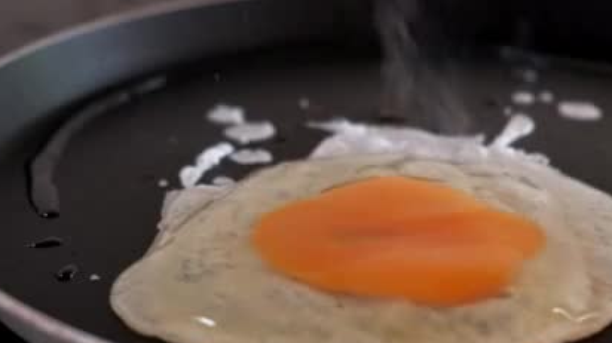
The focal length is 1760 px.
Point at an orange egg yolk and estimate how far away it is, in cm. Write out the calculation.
Location: (397, 242)
Opposite edges: (251, 236), (539, 248)
Size in pixels = √((539 − 251)² + (248 − 236)²) = 288 px
Real size ≈ 5.1 cm
Distance from the camera = focal length × real size / size in pixels = 1760 × 5.1 / 288 = 31.2 cm
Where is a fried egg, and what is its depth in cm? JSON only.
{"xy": [391, 262], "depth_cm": 30.6}
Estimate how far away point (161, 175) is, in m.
0.35
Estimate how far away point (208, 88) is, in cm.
39.3
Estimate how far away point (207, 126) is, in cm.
37.5
